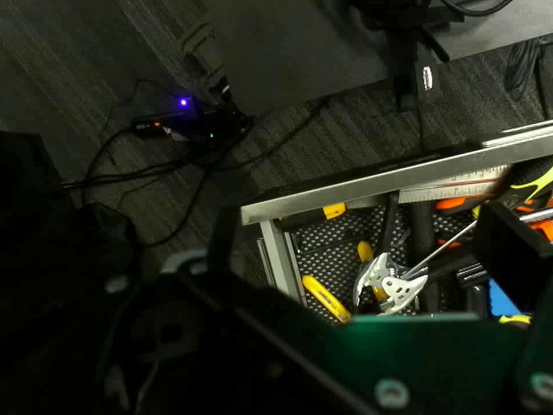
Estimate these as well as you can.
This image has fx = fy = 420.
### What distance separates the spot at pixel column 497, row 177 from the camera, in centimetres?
42.0 cm

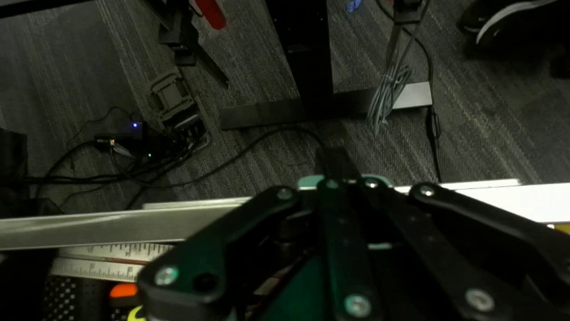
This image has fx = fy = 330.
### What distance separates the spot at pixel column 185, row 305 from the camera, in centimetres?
7.3 cm

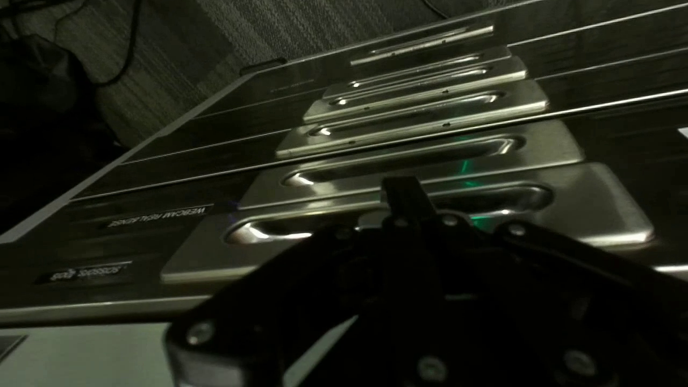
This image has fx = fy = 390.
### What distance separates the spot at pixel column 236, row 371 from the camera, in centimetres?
7.5 cm

